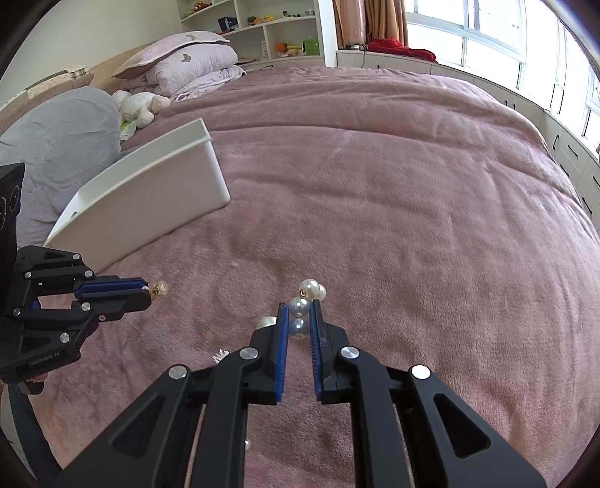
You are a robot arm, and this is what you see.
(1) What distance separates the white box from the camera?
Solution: 8.8 in
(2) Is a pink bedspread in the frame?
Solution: Yes
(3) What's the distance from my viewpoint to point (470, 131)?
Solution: 13.0 in
